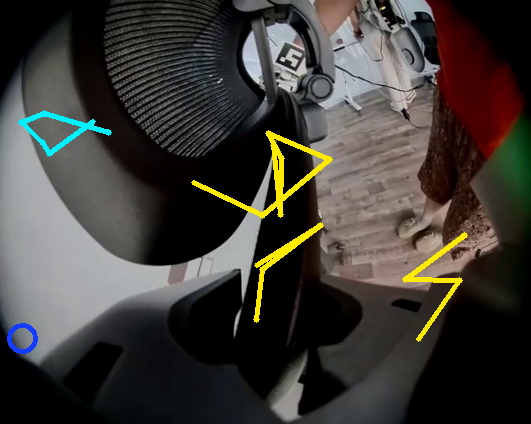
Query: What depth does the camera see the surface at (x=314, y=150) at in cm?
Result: 143.7
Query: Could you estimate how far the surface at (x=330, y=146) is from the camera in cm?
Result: 130.5
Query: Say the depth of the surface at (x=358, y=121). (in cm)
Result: 115.8
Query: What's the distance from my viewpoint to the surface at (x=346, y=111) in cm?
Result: 135.9
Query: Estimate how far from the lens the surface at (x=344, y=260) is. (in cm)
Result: 78.5
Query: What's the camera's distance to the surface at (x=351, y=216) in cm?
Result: 87.9
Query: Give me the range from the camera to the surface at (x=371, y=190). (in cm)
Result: 83.8
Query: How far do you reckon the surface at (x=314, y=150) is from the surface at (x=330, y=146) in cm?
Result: 19.5
